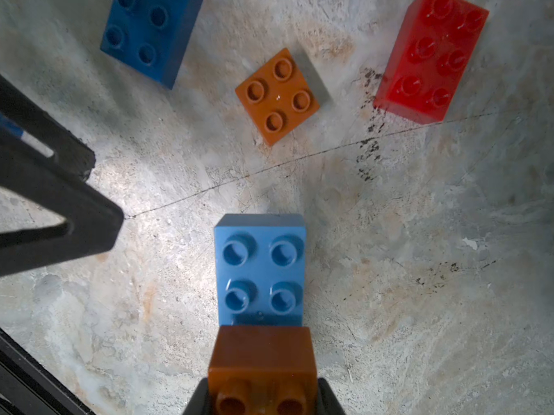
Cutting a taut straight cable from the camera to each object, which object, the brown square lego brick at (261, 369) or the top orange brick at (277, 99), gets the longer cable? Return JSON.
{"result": "the top orange brick"}
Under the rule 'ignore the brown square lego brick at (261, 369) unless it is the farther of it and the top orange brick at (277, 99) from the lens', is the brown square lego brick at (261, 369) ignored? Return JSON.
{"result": "yes"}
